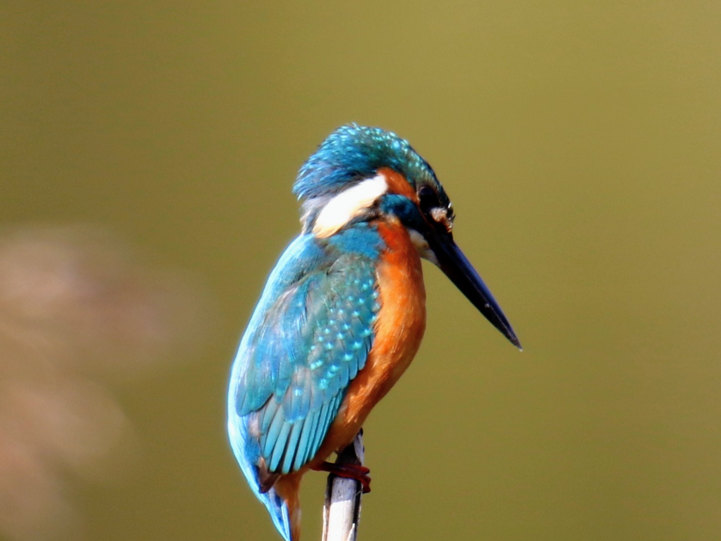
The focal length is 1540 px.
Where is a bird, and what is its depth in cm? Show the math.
Location: (342, 312)
Edge pixels: (266, 507), (406, 141)
Size in pixels = √((406 - 266)² + (507 - 141)²) = 392 px
Actual size ≈ 10.3 cm
Distance = focal length × actual size / size in pixels = 1540 × 10.3 / 392 = 40.5 cm
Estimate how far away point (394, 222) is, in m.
0.419
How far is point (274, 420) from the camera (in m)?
0.393
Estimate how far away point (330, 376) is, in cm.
39.6
